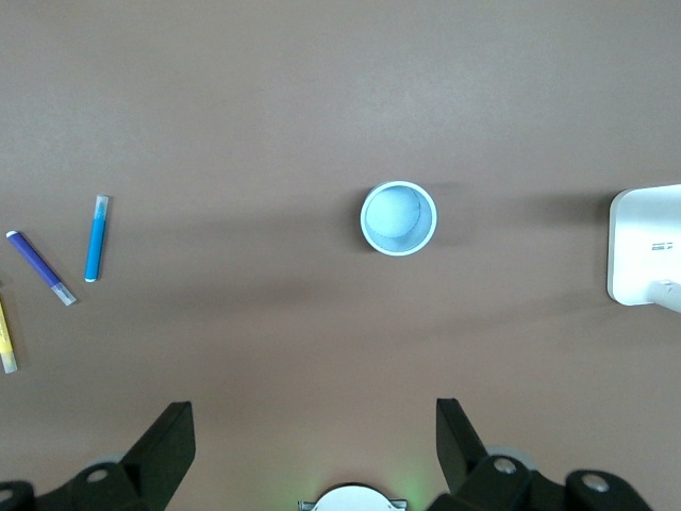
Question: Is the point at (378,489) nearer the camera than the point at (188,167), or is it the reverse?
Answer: The point at (188,167).

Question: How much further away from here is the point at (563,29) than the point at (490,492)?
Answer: 43.0 cm.

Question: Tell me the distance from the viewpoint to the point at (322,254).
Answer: 60.4 cm.

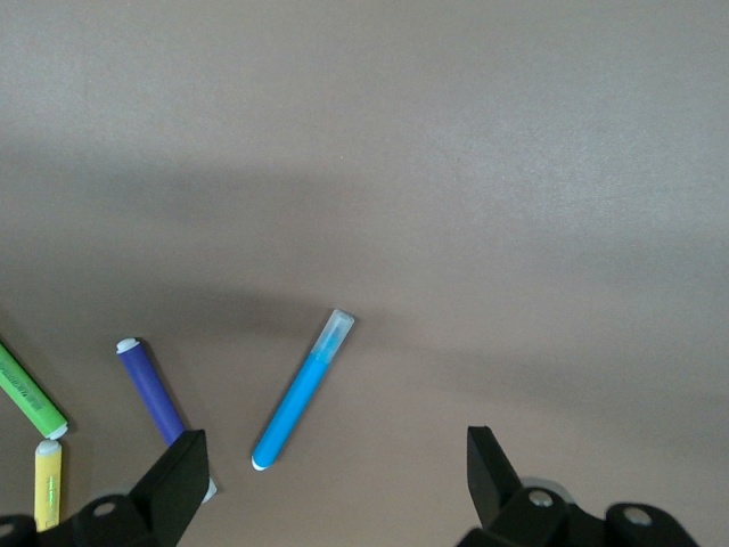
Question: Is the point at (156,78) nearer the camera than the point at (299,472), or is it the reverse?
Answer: The point at (156,78).

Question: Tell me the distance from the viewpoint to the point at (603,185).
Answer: 27.8 cm.

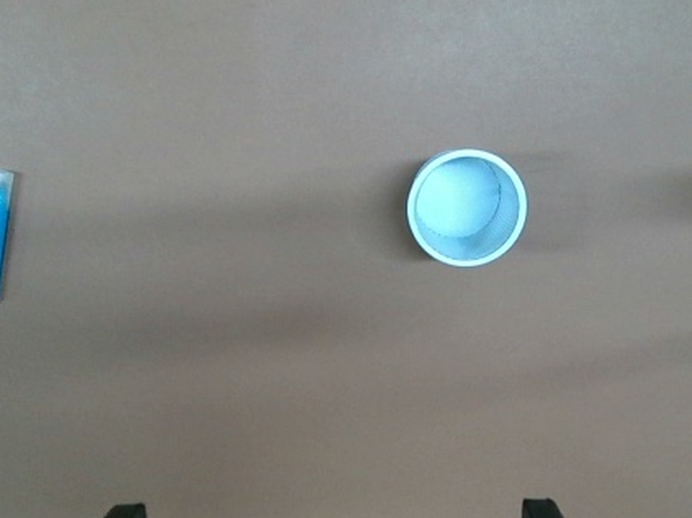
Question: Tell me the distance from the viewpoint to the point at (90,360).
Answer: 63.8 cm.

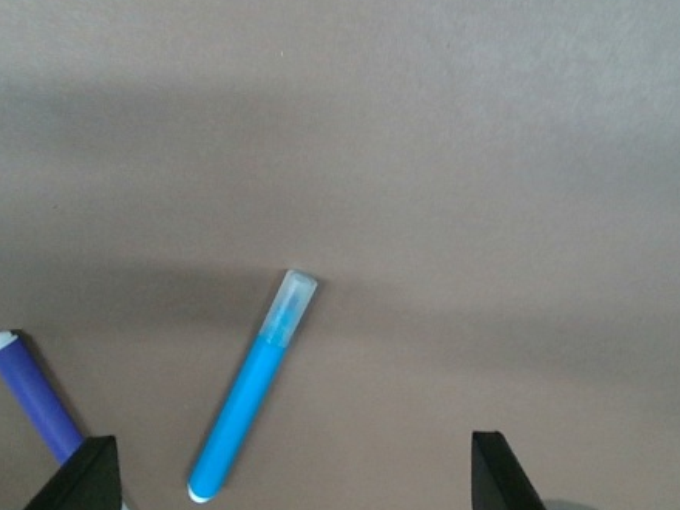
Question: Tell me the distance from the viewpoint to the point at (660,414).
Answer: 30.9 cm.

